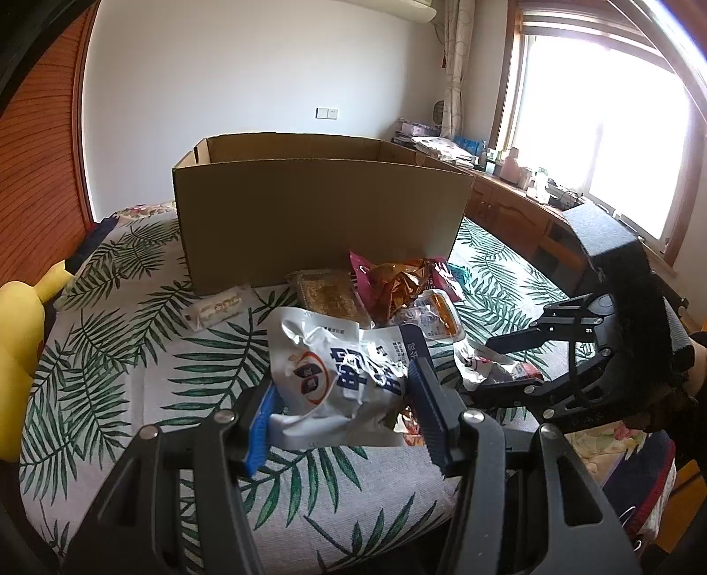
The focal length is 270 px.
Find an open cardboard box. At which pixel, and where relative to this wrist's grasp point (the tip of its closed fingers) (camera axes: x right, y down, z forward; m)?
(318, 212), offset (-0.028, -0.104, 0.095)

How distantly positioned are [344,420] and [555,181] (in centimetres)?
187.1

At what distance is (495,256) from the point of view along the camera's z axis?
1.297 ft

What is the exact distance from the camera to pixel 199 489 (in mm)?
44

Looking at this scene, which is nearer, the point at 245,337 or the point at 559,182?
the point at 245,337

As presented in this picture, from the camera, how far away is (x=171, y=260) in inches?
10.58

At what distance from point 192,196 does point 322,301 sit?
0.135m

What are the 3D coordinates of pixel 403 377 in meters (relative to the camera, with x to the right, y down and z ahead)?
(0.023, 0.037, 0.114)

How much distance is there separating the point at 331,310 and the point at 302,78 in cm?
204.7

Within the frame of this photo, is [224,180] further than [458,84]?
No

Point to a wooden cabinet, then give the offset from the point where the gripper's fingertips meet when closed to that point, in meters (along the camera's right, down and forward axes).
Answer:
(522, 212), offset (0.870, -0.449, 1.013)

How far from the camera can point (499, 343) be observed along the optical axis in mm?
209

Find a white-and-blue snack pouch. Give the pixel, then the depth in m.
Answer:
[336, 376], 0.095 m

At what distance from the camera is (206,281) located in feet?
0.729

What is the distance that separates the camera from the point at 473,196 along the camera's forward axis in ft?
4.667

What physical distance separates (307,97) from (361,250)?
1.956m

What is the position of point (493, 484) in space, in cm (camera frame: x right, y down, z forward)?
(3.4, 4.5, 4.6)

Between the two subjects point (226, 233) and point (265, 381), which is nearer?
point (265, 381)

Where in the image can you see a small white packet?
(217, 308)

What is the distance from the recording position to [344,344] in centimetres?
11.2

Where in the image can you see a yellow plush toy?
[18, 336]

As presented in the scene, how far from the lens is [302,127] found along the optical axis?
5.715ft
